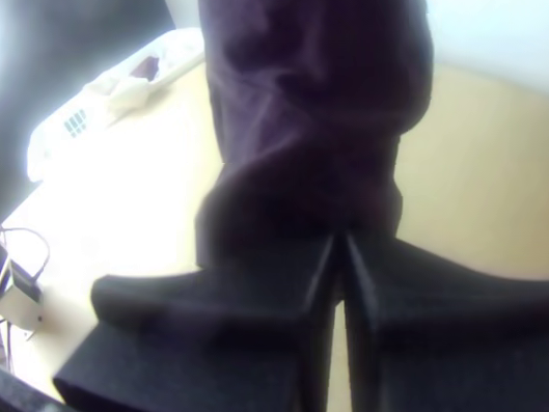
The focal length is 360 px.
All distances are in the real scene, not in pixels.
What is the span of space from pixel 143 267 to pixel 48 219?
27.1cm

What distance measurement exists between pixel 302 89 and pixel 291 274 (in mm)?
58

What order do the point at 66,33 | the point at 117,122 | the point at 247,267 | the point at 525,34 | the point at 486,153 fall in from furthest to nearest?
the point at 66,33
the point at 117,122
the point at 525,34
the point at 486,153
the point at 247,267

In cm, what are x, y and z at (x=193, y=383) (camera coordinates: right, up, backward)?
(-1.1, -2.2, -3.9)

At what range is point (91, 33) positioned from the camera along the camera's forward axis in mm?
1297

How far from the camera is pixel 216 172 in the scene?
1.518 feet

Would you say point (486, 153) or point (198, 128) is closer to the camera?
point (486, 153)

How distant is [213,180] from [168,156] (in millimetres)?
112

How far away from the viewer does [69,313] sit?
0.383 meters

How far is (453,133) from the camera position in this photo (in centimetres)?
37.4

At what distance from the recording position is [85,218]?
49.1 centimetres

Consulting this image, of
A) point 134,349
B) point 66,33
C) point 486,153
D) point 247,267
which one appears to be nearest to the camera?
point 134,349

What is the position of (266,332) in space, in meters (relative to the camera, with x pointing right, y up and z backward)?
(-0.002, -0.016, -0.043)

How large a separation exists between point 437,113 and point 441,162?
0.285 feet

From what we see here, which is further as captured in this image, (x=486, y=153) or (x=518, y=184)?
(x=486, y=153)

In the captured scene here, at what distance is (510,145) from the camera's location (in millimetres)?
333

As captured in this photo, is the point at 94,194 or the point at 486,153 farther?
the point at 94,194

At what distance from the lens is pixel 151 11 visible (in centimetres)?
141.6

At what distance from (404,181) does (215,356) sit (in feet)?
1.144

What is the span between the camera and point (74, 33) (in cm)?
124.5

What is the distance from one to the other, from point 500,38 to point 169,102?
60.2 centimetres

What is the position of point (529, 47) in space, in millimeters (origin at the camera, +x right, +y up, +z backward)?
(398, 239, -413)

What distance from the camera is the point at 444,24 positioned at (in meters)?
0.511
